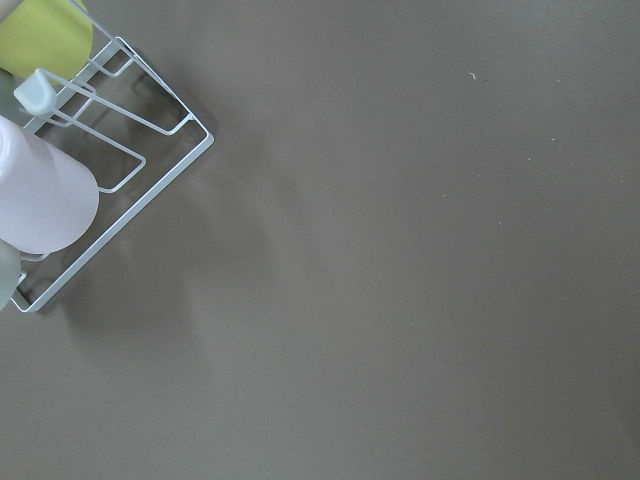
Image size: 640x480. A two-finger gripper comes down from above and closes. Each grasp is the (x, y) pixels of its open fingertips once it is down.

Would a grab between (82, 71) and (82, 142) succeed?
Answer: Yes

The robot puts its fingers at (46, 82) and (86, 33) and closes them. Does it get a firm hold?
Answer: No

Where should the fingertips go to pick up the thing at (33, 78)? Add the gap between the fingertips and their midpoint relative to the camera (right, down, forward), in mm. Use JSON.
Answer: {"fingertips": [[41, 127], [79, 76]], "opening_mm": 40, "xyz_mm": [-162, -88, 289]}

